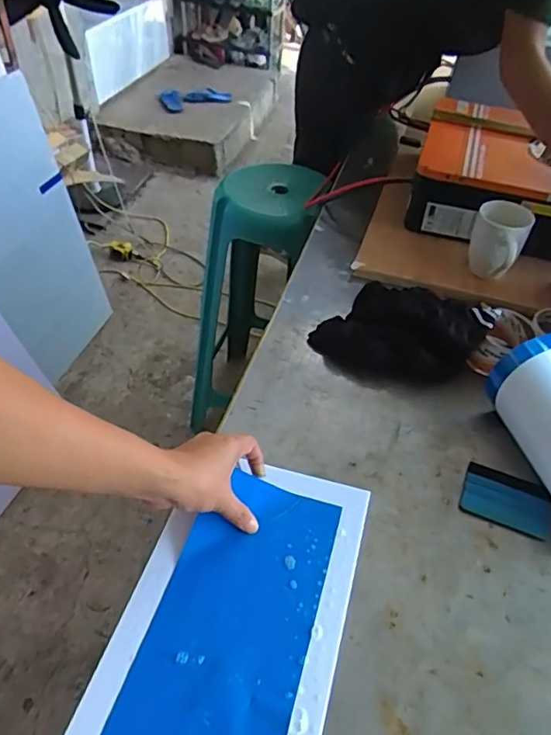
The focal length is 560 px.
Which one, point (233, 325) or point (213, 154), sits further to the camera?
point (213, 154)

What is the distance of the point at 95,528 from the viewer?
1.385 meters

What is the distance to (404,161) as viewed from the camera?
124.3cm

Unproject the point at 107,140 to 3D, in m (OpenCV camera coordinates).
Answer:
(-0.751, -1.013, 2.600)

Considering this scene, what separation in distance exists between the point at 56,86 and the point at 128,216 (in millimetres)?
516

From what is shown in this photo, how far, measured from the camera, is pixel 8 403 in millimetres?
387

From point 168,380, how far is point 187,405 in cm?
10.9

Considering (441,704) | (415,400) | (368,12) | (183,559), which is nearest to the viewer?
(441,704)

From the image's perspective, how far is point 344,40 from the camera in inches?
43.80

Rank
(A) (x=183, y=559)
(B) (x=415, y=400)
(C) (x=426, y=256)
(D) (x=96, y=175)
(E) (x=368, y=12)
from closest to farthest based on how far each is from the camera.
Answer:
(A) (x=183, y=559) → (B) (x=415, y=400) → (C) (x=426, y=256) → (E) (x=368, y=12) → (D) (x=96, y=175)

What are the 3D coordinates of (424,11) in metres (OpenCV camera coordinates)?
(0.264, -0.628, 1.028)

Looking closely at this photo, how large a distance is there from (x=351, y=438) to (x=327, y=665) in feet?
0.884

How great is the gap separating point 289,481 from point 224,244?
742mm

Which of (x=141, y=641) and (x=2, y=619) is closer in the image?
(x=141, y=641)

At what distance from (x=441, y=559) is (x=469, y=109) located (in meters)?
0.900

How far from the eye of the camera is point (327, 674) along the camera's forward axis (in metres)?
0.482

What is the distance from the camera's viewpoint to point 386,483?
0.634 metres

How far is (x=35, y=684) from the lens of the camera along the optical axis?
1126 mm

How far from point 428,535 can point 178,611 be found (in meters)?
0.268

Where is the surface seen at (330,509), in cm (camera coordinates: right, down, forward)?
(5.9, 15.4, 59.9)

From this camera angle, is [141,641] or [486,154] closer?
[141,641]

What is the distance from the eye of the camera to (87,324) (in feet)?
6.071

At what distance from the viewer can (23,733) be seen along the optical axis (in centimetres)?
106.4
